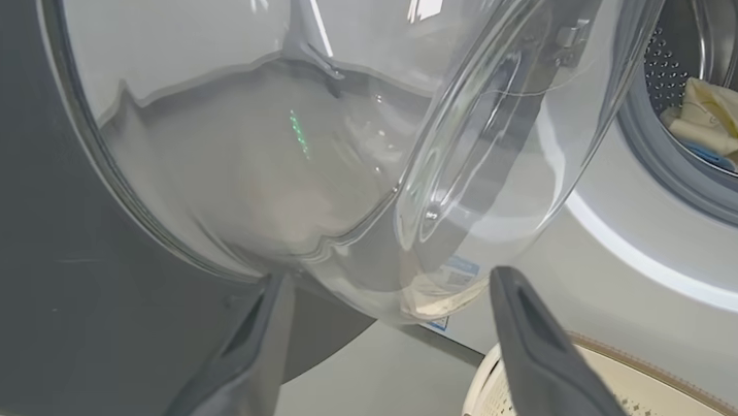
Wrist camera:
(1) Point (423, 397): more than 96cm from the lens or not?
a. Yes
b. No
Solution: b
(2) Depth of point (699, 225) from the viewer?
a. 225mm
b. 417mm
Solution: b
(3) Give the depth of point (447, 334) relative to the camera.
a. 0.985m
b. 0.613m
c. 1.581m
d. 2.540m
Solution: b
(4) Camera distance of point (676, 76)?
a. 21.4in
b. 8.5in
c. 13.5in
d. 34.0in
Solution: a
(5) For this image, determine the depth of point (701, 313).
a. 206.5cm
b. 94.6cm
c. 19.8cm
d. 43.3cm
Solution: d
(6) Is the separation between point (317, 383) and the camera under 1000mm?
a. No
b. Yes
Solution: b
